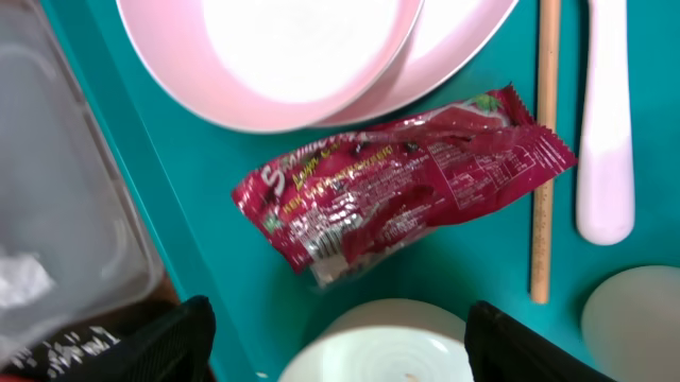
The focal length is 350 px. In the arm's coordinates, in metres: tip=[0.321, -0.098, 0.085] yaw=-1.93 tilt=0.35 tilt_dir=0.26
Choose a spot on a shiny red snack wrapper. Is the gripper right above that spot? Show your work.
Shiny red snack wrapper: pixel (351, 196)
Going straight down, the gripper lands at: (370, 238)
Error right in the picture ≈ -0.009 m
Error up in the picture ≈ 0.020 m
Picture right, in the arm's axes = (cos(yaw), sin(yaw)) = (cos(-1.93), sin(-1.93)) = (-0.352, -0.936)
Picture up, in the arm's axes = (-sin(yaw), cos(yaw)) = (0.936, -0.352)
Move = error right · picture right + error up · picture up = -0.009 · (-0.352, -0.936) + 0.020 · (0.936, -0.352) = (0.022, 0.001) m
Goal = tip + move = (0.321, -0.098) + (0.022, 0.001) = (0.343, -0.097) m
Length of the move = √(0.022² + 0.001²) = 0.022 m
Lined up (within 0.02 m)? 0.022 ≥ 0.02, so no
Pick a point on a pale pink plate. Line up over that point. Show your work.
Pale pink plate: pixel (173, 28)
Going straight down, the gripper lands at: (370, 238)
Error right in the picture ≈ -0.085 m
Error up in the picture ≈ 0.094 m
Picture right, in the arm's axes = (cos(yaw), sin(yaw)) = (cos(-1.93), sin(-1.93)) = (-0.352, -0.936)
Picture up, in the arm's axes = (-sin(yaw), cos(yaw)) = (0.936, -0.352)
Move = error right · picture right + error up · picture up = -0.085 · (-0.352, -0.936) + 0.094 · (0.936, -0.352) = (0.118, 0.046) m
Goal = tip + move = (0.321, -0.098) + (0.118, 0.046) = (0.439, -0.052) m
Length of the move = √(0.118² + 0.046²) = 0.127 m
Already lined up (within 0.02 m)? 0.127 ≥ 0.02, so no
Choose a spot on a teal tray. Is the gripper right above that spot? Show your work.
Teal tray: pixel (185, 159)
Going straight down, the gripper lands at: (370, 238)
Error right in the picture ≈ -0.108 m
Error up in the picture ≈ 0.034 m
Picture right, in the arm's axes = (cos(yaw), sin(yaw)) = (cos(-1.93), sin(-1.93)) = (-0.352, -0.936)
Picture up, in the arm's axes = (-sin(yaw), cos(yaw)) = (0.936, -0.352)
Move = error right · picture right + error up · picture up = -0.108 · (-0.352, -0.936) + 0.034 · (0.936, -0.352) = (0.070, 0.089) m
Goal = tip + move = (0.321, -0.098) + (0.070, 0.089) = (0.391, -0.009) m
Length of the move = √(0.070² + 0.089²) = 0.113 m
Lined up (within 0.02 m)? 0.113 ≥ 0.02, so no
